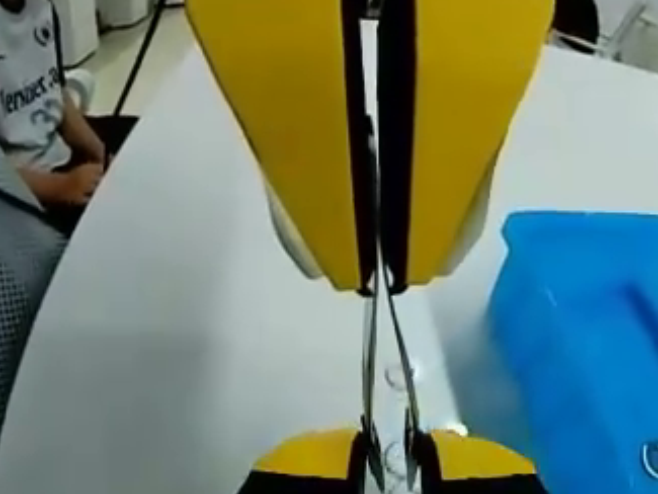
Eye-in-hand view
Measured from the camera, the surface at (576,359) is 12.0 centimetres away.
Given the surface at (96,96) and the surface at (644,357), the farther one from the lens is the surface at (96,96).
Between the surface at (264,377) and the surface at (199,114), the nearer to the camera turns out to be the surface at (264,377).
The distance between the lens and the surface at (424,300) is 20.3 centimetres.
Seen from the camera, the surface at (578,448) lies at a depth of 11.4 centimetres.
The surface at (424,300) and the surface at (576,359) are 9.0 centimetres apart.
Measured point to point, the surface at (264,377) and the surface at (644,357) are 18.6 centimetres apart.
